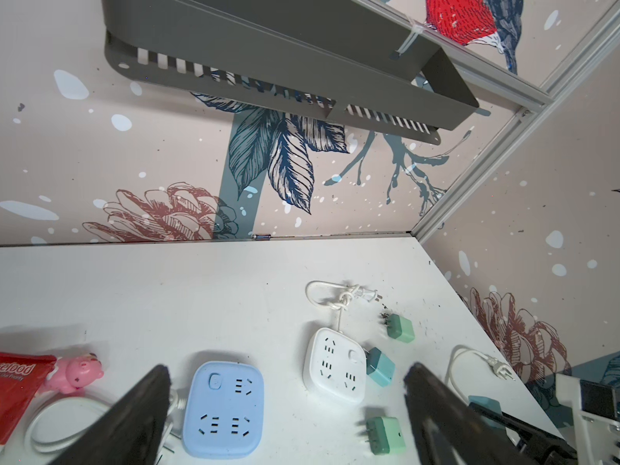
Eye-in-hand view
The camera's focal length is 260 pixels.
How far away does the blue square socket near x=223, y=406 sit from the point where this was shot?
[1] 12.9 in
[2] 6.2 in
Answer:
[1]
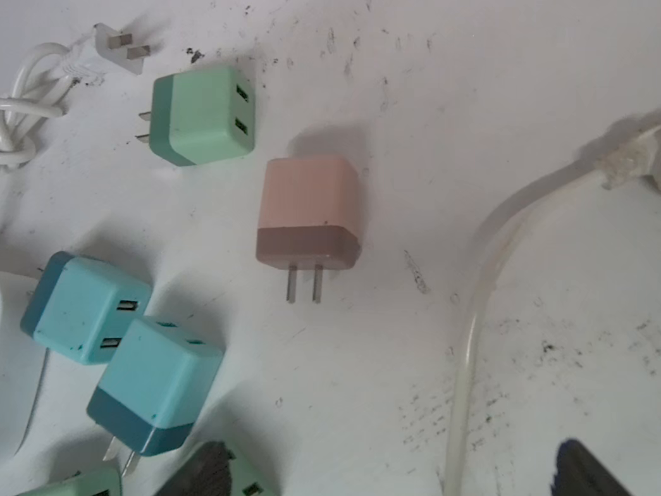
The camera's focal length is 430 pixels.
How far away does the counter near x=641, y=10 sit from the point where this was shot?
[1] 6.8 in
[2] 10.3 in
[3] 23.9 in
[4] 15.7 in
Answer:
[1]
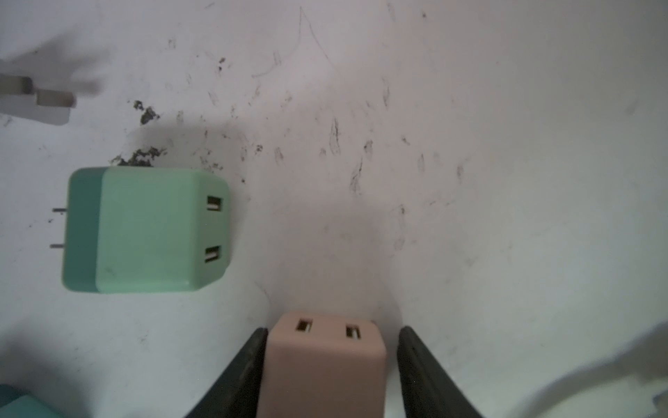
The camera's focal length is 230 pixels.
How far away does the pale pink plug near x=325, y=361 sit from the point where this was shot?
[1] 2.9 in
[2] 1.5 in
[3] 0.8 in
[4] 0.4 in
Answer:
[1]
